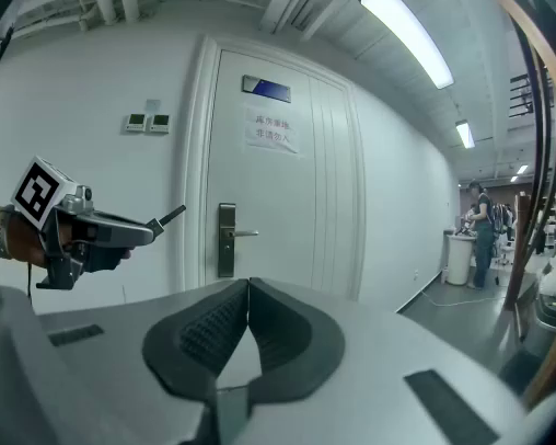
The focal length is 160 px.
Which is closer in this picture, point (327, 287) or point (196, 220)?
point (196, 220)

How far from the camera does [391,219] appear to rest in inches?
46.62

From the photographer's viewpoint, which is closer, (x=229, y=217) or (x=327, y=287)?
(x=229, y=217)

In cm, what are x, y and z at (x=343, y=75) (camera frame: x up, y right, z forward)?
(109.9, 54.8, 96.5)

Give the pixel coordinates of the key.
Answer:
(172, 217)

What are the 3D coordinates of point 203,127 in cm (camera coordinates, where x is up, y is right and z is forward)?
(41.4, -32.1, 60.3)

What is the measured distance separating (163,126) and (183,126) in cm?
8.9

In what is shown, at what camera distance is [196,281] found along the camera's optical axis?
65.0 cm

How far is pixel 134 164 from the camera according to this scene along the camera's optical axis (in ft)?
1.663

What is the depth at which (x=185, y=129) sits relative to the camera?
583 millimetres

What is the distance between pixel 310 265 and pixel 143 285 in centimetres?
80.8

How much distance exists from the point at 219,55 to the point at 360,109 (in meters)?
1.035

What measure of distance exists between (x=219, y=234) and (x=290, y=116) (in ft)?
2.345

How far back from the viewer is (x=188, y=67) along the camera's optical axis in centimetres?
54.2

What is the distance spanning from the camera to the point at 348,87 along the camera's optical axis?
98.1 centimetres

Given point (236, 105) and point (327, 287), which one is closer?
point (236, 105)

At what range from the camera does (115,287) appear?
0.501 metres

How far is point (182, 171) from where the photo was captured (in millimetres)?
593
